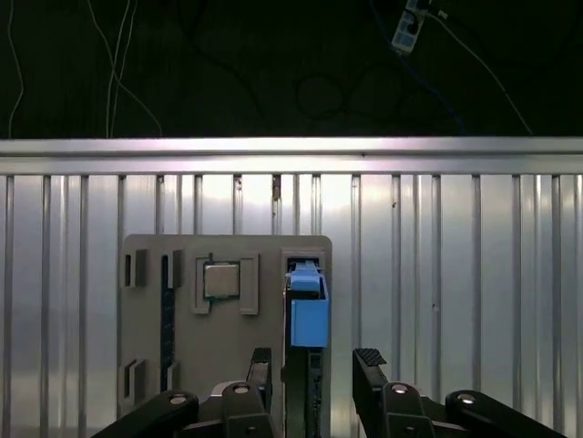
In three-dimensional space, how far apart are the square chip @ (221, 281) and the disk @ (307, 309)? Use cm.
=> approximately 16.3 cm
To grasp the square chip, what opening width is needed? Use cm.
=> approximately 3.3 cm
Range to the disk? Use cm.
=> approximately 20.3 cm
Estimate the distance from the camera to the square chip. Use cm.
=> approximately 34.7 cm
